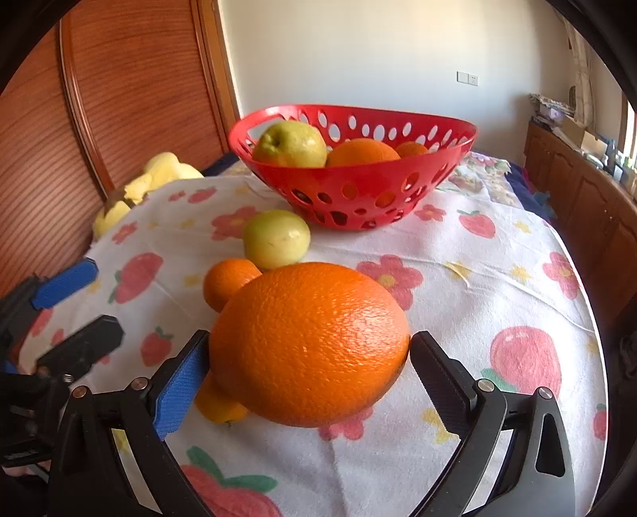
the surface at (157, 383) depth = 66 mm
depth of the surface at (173, 222) = 295 mm
pixel of the red perforated plastic basket = (354, 187)
flowered tablecloth position in the image = (458, 255)
